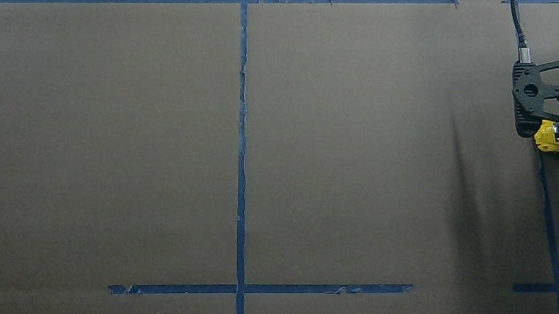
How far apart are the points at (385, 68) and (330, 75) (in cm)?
7.9
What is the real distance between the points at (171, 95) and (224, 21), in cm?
13.4
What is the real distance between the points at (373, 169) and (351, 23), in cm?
21.5
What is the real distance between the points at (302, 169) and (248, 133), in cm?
8.6
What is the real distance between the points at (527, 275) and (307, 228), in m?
0.279
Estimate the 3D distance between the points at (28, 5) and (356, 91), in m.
0.489
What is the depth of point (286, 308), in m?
0.748
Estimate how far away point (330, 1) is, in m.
0.897
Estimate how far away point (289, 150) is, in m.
0.821
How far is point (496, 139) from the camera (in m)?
0.825
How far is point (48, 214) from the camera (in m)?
0.787
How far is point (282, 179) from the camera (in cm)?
80.2
